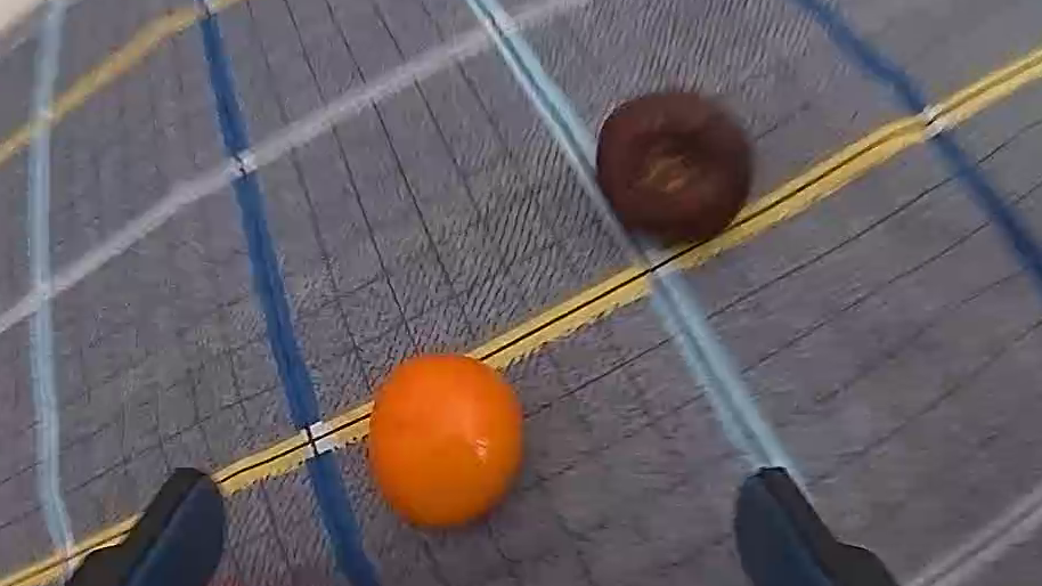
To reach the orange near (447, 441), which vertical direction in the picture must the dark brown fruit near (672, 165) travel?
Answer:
Down
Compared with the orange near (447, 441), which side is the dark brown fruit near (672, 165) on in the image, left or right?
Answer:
Right
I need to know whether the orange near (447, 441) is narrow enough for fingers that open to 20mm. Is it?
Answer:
No
